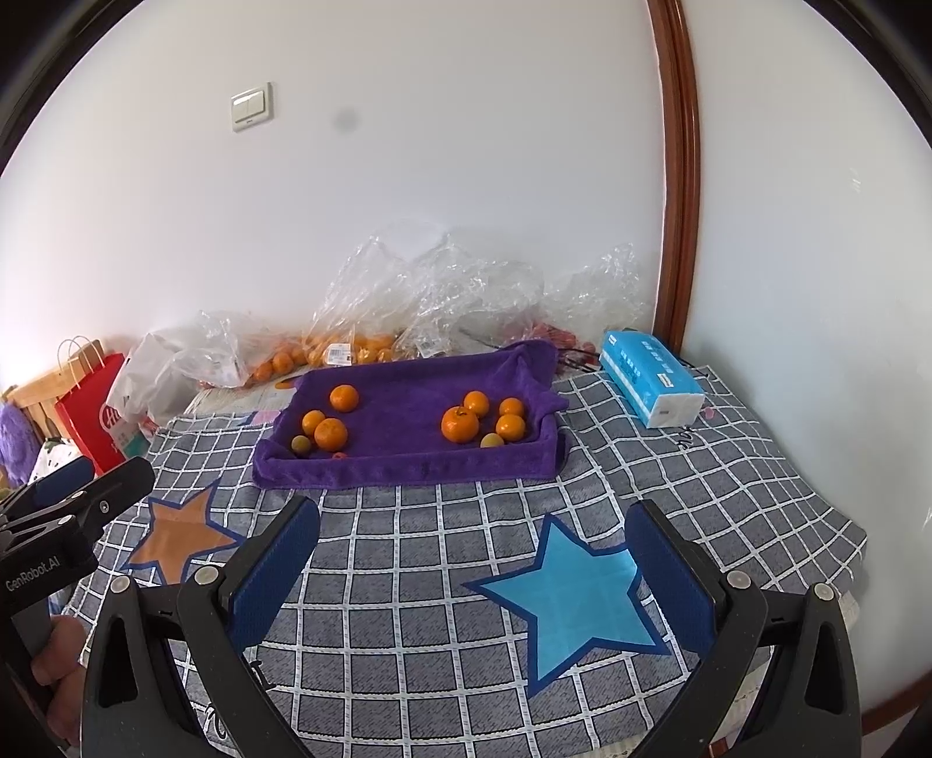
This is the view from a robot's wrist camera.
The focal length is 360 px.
Operator: If a scanner bar swept this photo starting at its right side, which would it pass over sooner, the blue tissue pack or the orange fruit seen at (458, 424)?
Robot: the blue tissue pack
Operator: From the camera's view, can you rule out the blue tissue pack being to the right of the orange fruit seen at (458, 424)?
Robot: no
Operator: Which of the blue tissue pack or the orange fruit seen at (458, 424) would throw a shadow covering less area if both stood equally far from a single light?
Robot: the orange fruit
Operator: At the same range, which of the orange fruit seen at (458, 424) or the blue tissue pack would return fewer points to a depth camera?
Robot: the orange fruit
